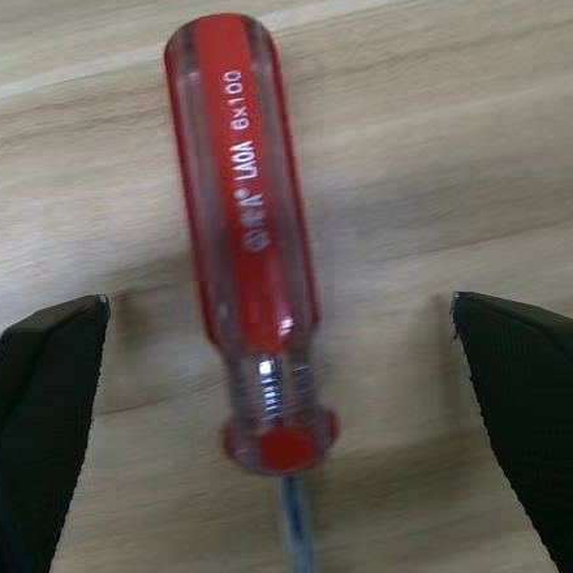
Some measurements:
What width must the gripper clear to close on the handle located at [245, 248]? A rough figure will do. Answer: 23 millimetres
Could you estimate how far the handle located at [245, 248] is from the camera? A rough figure will do. Answer: Its depth is about 98 millimetres.
The length of the handle located at [245, 248] is what? A rough figure will do. Answer: Around 89 millimetres, longest side.
